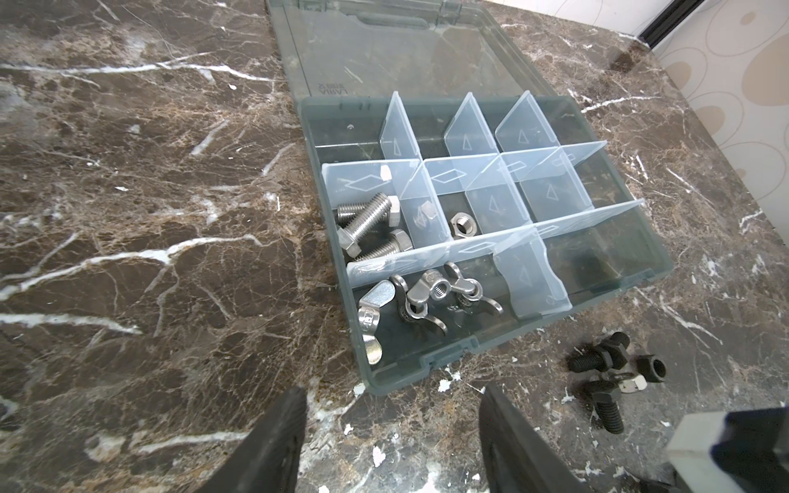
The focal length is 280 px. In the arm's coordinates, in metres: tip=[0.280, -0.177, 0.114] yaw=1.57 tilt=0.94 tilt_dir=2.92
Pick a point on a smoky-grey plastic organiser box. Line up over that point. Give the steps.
Smoky-grey plastic organiser box: at (607, 256)
Where the gripper would land: (347, 393)
Offset right in the image ~ 0.271 m
Offset up in the image ~ 0.121 m
Image right, in the arm's axes = (cos(yaw), sin(yaw)) = (cos(1.57), sin(1.57)) = (0.001, 1.000)
Image up, in the arm's axes = (-sin(yaw), cos(yaw)) = (-1.000, 0.001)
Move = offset right * image right + offset up * image up = 0.271 * (0.001, 1.000) + 0.121 * (-1.000, 0.001) = (-0.121, 0.271) m
New position = tip + move = (0.280, -0.177) + (-0.121, 0.271) = (0.159, 0.094) m
Distance to move = sqrt((-0.121)**2 + 0.271**2) = 0.297 m
Already lined up (within 0.02 m)? 0.297 >= 0.02, so no
